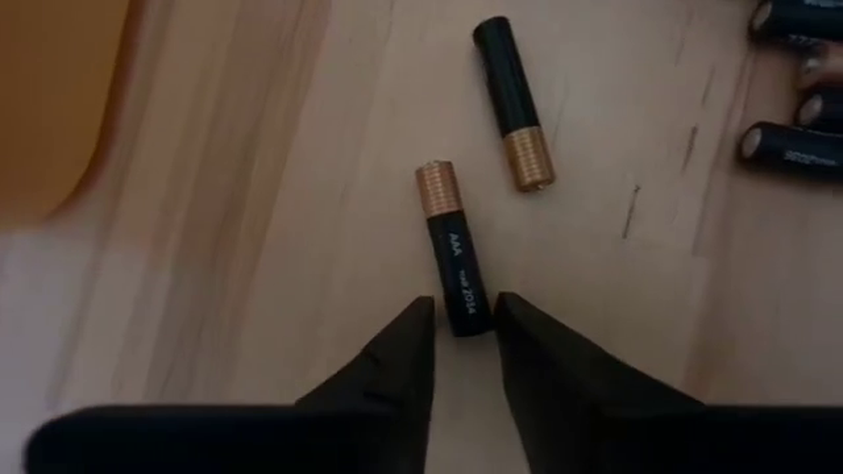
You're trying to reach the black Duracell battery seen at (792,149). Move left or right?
right
